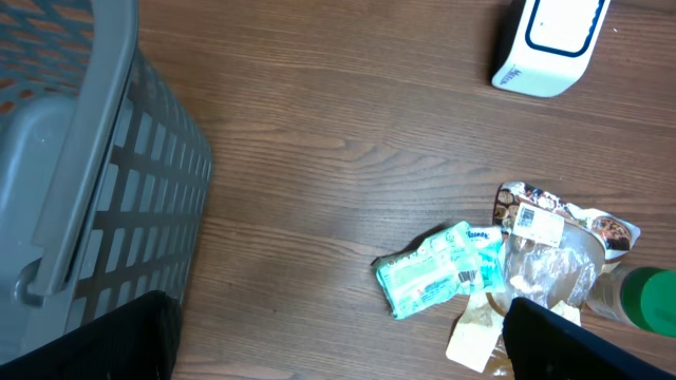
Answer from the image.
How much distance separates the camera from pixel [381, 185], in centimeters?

42.3 centimeters

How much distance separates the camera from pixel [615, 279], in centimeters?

38.0 centimeters

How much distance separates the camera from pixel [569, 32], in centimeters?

37.5 centimeters

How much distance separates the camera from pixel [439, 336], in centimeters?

41.0 centimeters

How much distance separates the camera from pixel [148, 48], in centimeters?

42.8 centimeters

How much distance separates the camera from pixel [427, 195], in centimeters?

42.4 centimeters

